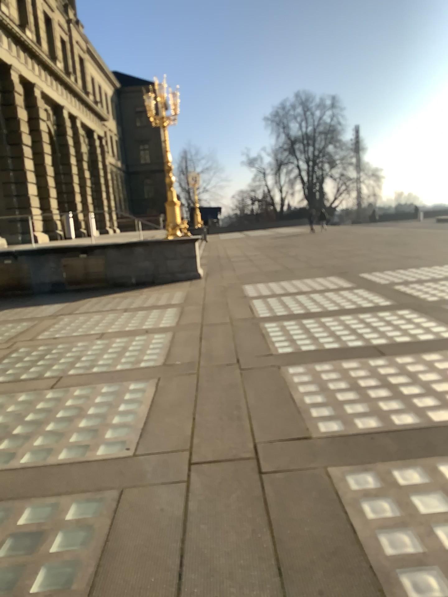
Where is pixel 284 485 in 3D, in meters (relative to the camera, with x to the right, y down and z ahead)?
(0.35, 1.10, 2.79)

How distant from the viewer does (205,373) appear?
4945mm

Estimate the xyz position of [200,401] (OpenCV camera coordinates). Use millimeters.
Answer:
(-194, 947, 4227)

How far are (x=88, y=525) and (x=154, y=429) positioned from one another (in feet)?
3.87

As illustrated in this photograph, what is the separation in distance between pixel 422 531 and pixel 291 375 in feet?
7.77

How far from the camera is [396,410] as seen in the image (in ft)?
11.9

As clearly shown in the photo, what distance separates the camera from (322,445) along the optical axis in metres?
3.22

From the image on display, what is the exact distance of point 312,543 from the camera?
2289 mm

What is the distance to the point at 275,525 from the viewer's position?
2.45m

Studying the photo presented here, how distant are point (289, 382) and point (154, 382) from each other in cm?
134

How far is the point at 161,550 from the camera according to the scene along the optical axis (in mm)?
2342

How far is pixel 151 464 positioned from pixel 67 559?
904 millimetres

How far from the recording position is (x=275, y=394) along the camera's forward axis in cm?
422

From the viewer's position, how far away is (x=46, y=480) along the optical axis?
3051 mm

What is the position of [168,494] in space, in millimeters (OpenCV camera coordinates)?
(-316, 1162, 2797)

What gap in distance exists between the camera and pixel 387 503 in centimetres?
252
